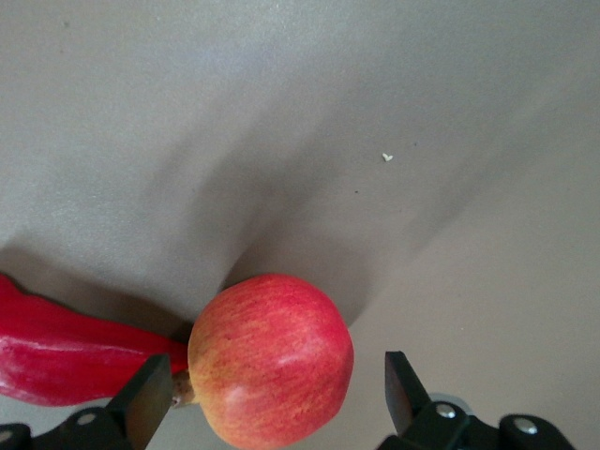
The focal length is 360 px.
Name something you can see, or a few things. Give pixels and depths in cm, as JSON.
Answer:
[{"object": "red apple", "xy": [271, 360], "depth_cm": 14.8}]

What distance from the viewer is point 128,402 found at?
0.115m

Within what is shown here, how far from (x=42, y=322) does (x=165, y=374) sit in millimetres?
71

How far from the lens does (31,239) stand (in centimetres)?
17.1

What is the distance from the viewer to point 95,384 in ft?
0.559

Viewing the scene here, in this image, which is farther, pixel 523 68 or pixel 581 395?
pixel 581 395

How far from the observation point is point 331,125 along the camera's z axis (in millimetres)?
175

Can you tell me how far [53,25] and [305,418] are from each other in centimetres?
19.1

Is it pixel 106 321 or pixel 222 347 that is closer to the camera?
pixel 222 347

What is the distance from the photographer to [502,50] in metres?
0.177

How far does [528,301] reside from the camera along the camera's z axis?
0.235 metres

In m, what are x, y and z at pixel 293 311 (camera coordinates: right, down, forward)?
(-0.004, 0.037, 0.158)

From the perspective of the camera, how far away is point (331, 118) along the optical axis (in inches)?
6.87

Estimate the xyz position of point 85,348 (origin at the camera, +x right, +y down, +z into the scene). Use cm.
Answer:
(-10.1, 5.7, 16.7)

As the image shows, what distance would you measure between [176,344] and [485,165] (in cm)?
19.5

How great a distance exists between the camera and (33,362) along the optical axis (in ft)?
0.527

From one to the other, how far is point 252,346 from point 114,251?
8.7cm

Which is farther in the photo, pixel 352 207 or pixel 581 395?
pixel 581 395
